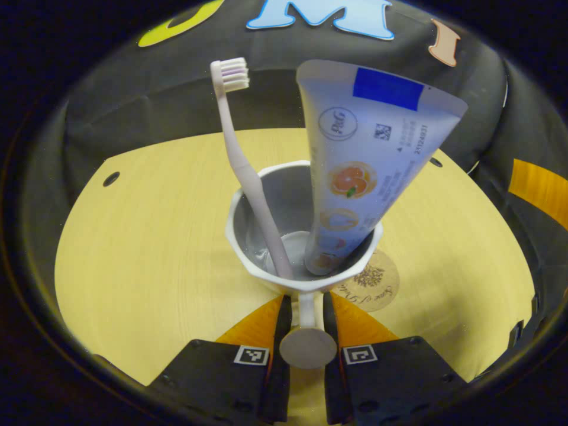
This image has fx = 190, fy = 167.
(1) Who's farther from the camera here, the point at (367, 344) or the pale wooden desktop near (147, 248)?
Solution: The pale wooden desktop near (147, 248)
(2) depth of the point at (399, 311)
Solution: Approx. 15.9 centimeters
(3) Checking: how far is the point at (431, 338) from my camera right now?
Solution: Approx. 12.7 centimeters
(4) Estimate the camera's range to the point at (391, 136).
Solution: Approx. 4.2 centimeters
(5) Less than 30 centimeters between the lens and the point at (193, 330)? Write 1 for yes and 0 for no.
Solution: 1
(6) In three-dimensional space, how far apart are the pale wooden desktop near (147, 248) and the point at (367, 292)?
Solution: Approx. 28.8 centimeters
